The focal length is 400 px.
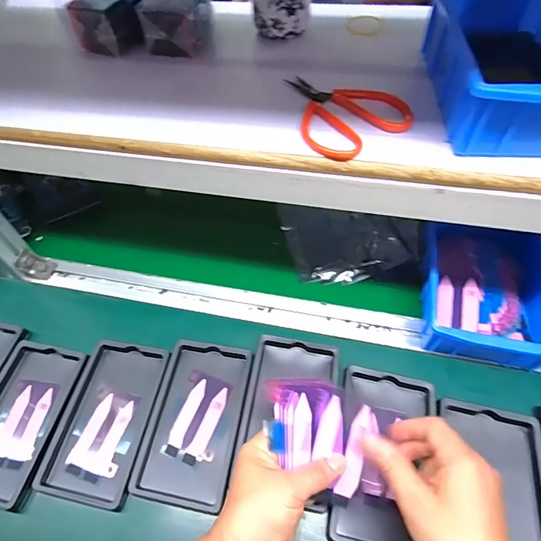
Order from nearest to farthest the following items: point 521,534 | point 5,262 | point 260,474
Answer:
point 260,474
point 521,534
point 5,262

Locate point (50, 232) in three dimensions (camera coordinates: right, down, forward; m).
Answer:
(-0.334, -0.058, 0.583)

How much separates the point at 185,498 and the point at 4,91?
483mm

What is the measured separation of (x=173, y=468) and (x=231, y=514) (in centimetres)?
12.6

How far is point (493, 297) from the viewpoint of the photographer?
1.566 ft

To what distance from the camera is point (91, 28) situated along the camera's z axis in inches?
16.26

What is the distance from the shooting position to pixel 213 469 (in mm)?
401

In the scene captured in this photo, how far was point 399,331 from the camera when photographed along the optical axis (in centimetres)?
48.7

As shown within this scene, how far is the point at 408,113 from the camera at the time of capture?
34.1cm

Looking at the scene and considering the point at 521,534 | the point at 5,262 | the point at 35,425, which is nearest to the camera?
the point at 521,534

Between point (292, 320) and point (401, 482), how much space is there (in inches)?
9.17

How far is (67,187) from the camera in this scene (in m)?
0.587

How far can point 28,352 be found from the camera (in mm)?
473

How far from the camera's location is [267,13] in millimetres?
411

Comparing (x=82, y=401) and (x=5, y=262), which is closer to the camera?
(x=82, y=401)

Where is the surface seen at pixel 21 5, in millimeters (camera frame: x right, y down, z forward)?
(-287, -304, 430)

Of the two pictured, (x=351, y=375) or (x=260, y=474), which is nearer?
(x=260, y=474)

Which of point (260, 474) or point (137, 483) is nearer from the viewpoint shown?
point (260, 474)

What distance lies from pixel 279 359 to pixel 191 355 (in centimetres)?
10.1

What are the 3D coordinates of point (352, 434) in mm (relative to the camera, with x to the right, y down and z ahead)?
(68, 138, 343)

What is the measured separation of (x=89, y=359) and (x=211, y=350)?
14.1 cm

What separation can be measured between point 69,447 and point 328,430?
0.909 ft

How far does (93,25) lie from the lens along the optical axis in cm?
41.0
